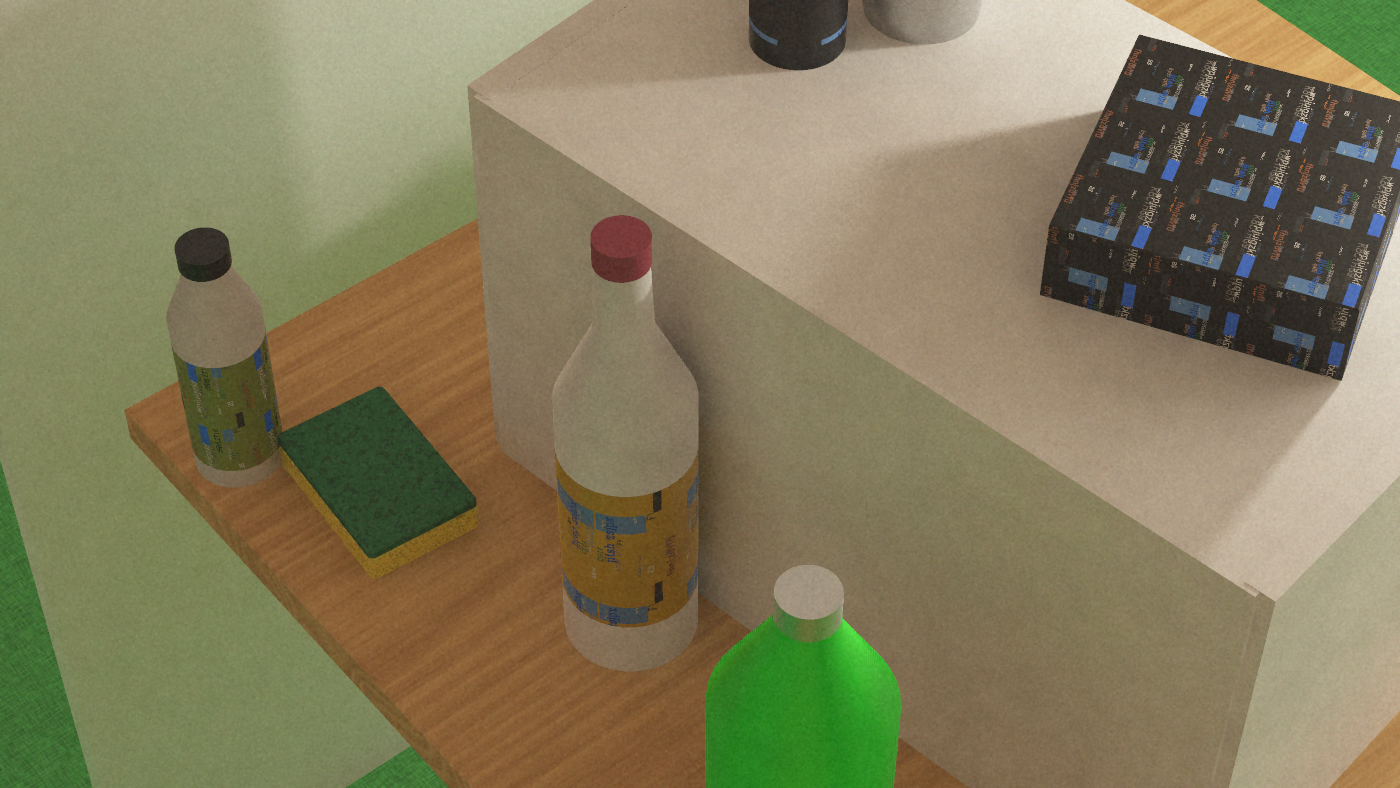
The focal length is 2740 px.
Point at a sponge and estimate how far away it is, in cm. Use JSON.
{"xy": [378, 481], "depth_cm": 159.1}
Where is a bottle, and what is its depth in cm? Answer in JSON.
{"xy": [627, 469], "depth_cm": 140.4}
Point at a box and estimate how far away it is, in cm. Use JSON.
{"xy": [1231, 206], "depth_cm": 130.9}
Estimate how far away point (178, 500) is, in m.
2.070
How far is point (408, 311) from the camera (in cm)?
172.0
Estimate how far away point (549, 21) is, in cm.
202.6
